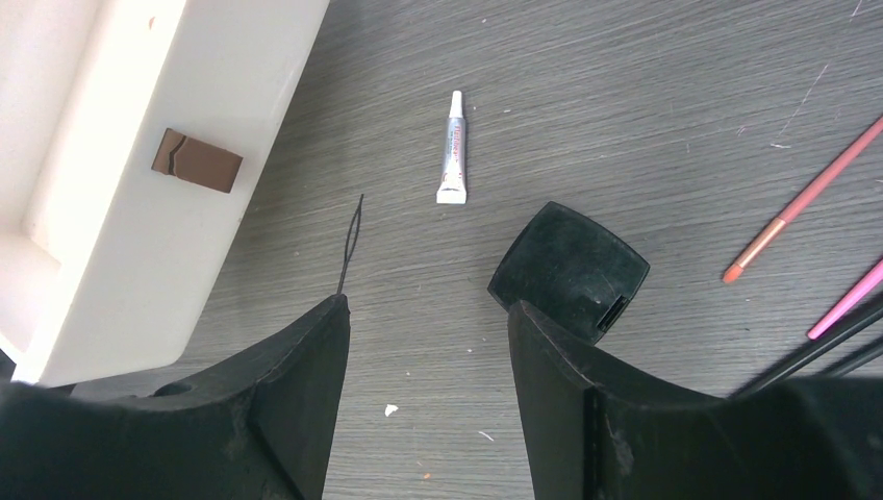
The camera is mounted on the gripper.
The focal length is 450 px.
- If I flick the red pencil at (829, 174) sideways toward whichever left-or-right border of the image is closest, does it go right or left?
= right
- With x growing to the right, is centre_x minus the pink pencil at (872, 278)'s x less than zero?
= yes
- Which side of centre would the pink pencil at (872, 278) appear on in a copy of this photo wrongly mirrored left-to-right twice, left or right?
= right
